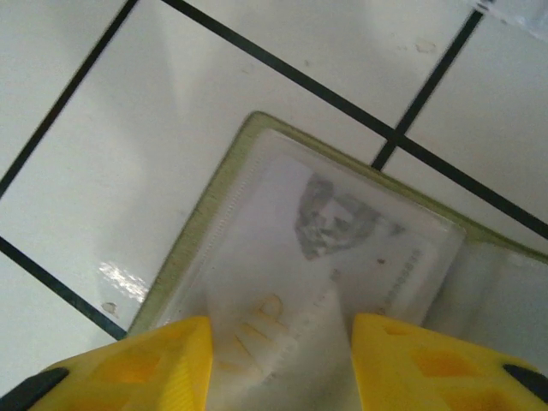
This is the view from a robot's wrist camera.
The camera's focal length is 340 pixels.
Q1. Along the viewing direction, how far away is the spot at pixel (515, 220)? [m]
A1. ~0.100 m.

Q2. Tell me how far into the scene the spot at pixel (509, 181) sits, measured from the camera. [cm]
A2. ~10.1 cm.

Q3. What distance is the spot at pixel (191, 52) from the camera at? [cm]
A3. ~11.2 cm.

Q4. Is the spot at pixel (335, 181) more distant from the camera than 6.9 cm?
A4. Yes.

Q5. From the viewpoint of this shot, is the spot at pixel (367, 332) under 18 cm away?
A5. Yes.

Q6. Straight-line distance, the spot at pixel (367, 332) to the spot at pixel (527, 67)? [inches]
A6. ~3.7 in.

